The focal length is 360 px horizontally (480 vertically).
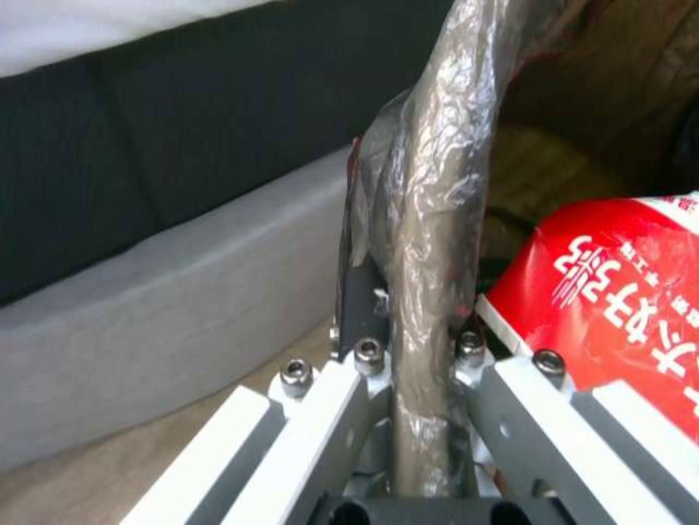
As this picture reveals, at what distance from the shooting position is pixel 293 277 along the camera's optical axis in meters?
0.409

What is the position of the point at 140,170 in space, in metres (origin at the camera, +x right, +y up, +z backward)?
(-0.169, 0.057, -0.285)

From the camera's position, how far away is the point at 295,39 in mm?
293

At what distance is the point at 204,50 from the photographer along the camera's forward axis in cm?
25.9

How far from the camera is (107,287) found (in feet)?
1.047

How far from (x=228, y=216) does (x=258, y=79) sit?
102mm

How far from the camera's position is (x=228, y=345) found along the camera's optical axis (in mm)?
408

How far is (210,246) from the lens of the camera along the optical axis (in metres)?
0.331

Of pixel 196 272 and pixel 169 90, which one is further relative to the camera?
pixel 196 272

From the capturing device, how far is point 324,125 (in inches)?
13.87

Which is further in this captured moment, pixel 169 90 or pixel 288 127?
pixel 288 127

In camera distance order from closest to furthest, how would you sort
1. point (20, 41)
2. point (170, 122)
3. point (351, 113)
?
point (20, 41) < point (170, 122) < point (351, 113)

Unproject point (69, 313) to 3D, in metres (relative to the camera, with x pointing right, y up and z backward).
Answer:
(-0.265, -0.034, -0.331)

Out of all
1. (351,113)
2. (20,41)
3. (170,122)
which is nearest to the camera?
(20,41)

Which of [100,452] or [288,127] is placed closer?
[288,127]

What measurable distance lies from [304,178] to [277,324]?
14.6 cm

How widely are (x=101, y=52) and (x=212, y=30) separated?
73 mm

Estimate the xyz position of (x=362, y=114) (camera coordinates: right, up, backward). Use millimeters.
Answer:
(15, 119, -371)

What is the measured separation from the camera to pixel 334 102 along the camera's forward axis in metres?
0.345

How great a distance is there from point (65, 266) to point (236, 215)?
0.556ft

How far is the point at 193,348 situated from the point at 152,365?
0.135ft

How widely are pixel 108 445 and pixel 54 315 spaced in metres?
0.185

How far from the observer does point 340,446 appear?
0.081 metres
